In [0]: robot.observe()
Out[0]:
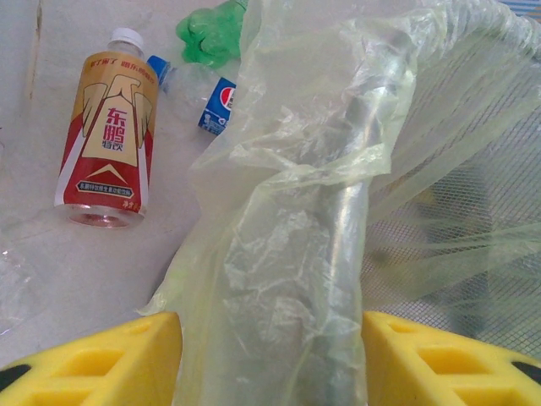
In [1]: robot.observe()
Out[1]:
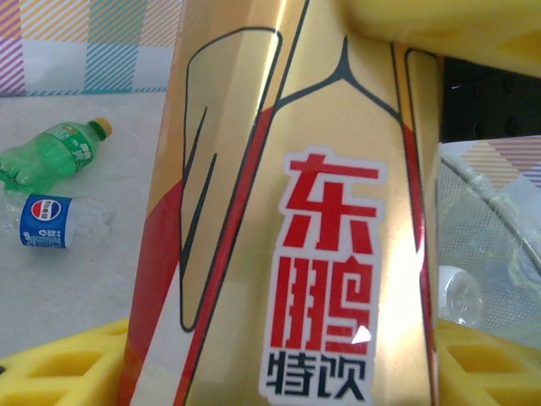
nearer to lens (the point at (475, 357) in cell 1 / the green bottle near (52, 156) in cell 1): point at (475, 357) in cell 1
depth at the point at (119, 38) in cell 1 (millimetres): 548
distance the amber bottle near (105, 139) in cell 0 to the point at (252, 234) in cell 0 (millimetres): 217
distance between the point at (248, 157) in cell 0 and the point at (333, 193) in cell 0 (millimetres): 25
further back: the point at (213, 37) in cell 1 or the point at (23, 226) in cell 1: point at (23, 226) in cell 1
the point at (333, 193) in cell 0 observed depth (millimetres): 81
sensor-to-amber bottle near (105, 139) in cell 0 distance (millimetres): 253
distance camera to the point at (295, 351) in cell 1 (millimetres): 54
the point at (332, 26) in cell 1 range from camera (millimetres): 61
